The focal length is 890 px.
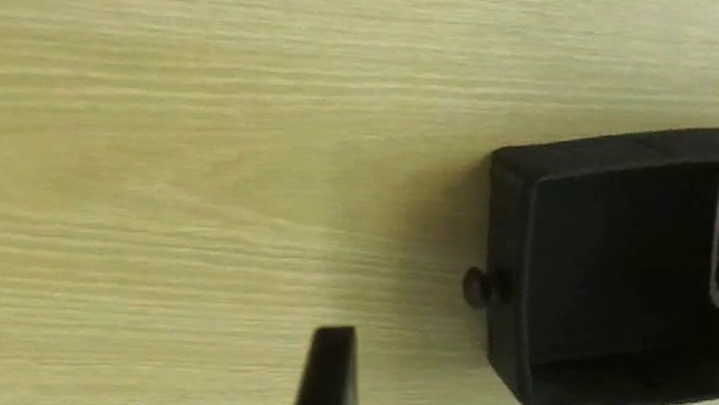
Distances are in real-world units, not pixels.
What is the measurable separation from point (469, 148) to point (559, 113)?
0.06 meters

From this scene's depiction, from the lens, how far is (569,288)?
0.53m

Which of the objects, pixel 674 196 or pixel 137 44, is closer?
pixel 137 44

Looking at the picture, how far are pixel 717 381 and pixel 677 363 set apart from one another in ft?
0.10

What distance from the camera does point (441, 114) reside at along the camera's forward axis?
1.619 feet

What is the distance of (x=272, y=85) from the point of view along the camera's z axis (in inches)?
18.81

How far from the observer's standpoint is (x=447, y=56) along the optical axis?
1.593 ft

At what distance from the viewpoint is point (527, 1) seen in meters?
0.48

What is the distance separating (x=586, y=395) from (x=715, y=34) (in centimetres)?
22.0

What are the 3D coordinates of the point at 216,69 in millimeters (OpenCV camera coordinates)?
(-73, -68, 472)

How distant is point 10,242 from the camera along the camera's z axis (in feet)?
1.58

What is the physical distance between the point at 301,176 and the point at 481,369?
0.537 feet

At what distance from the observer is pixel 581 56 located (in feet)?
1.62

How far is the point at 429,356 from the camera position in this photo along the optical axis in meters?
0.53

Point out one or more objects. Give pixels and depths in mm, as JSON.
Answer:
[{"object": "worktop", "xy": [62, 322], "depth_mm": 496}]

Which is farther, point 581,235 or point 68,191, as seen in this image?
point 581,235

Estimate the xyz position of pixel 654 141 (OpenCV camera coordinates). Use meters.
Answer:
(0.164, -0.034, 0.485)
